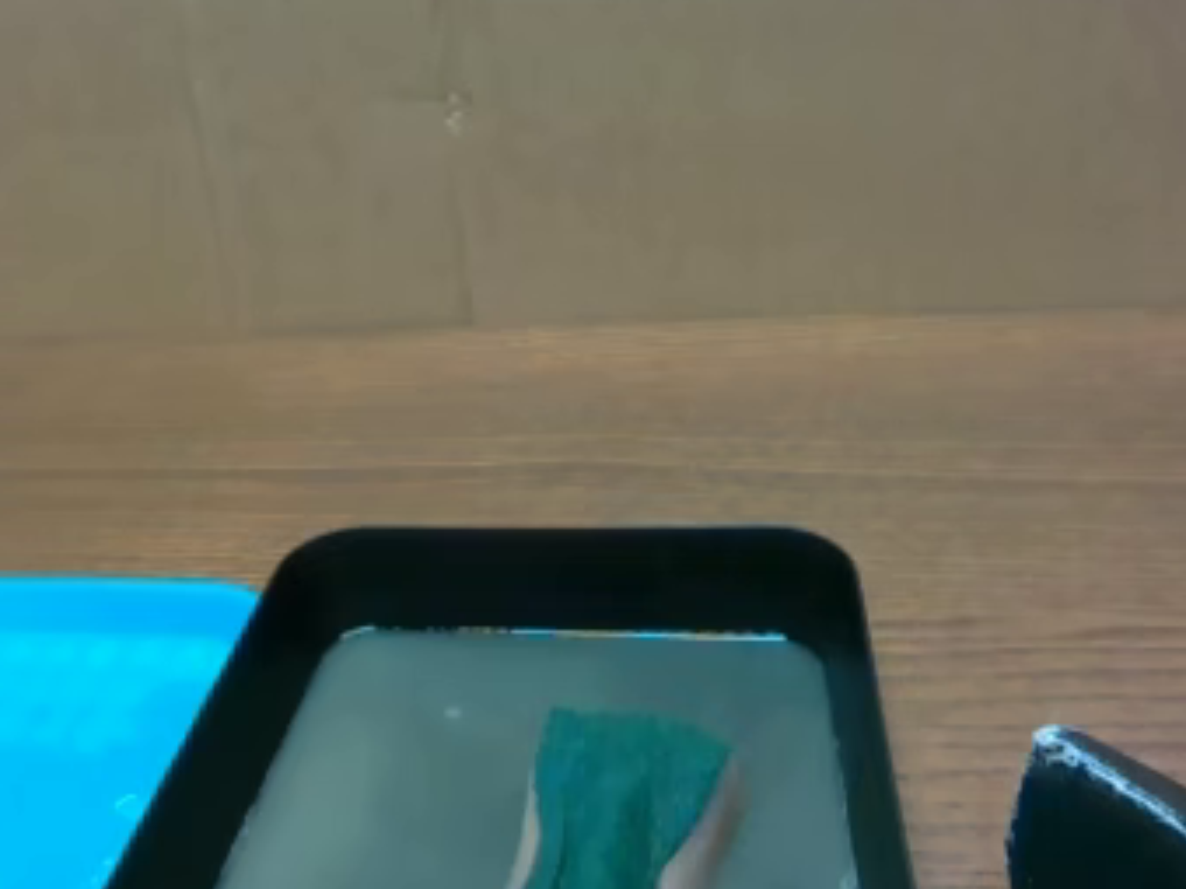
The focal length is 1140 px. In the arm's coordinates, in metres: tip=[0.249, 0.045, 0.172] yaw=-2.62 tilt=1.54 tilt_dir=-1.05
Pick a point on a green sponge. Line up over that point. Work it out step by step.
Green sponge: pixel (624, 831)
Where the gripper would land: below the picture
Offset right in the picture ≈ 0.020 m
Offset up in the picture ≈ 0.136 m
Picture right, in the arm's axes = (cos(yaw), sin(yaw)) = (cos(-2.62), sin(-2.62)) = (-0.867, -0.498)
Picture up, in the arm's axes = (-sin(yaw), cos(yaw)) = (0.498, -0.867)
Move = offset right × picture right + offset up × picture up = 0.020 × (-0.867, -0.498) + 0.136 × (0.498, -0.867) = (0.050, -0.128) m
Target = tip + move = (0.249, 0.045) + (0.050, -0.128) = (0.299, -0.083) m
Length of the move = √(0.050² + (-0.128)²) = 0.137 m
Lined up before moving (within 0.02 m)? 0.137 ≥ 0.02, so no
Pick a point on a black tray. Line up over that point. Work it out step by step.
Black tray: pixel (746, 582)
Where the gripper would land: below the picture
Offset right in the picture ≈ 0.072 m
Offset up in the picture ≈ 0.236 m
Picture right, in the arm's axes = (cos(yaw), sin(yaw)) = (cos(-2.62), sin(-2.62)) = (-0.867, -0.498)
Picture up, in the arm's axes = (-sin(yaw), cos(yaw)) = (0.498, -0.867)
Move = offset right × picture right + offset up × picture up = 0.072 × (-0.867, -0.498) + 0.236 × (0.498, -0.867) = (0.055, -0.240) m
Target = tip + move = (0.249, 0.045) + (0.055, -0.240) = (0.304, -0.195) m
Length of the move = √(0.055² + (-0.240)²) = 0.246 m
Lined up before moving (within 0.02 m)? 0.246 ≥ 0.02, so no
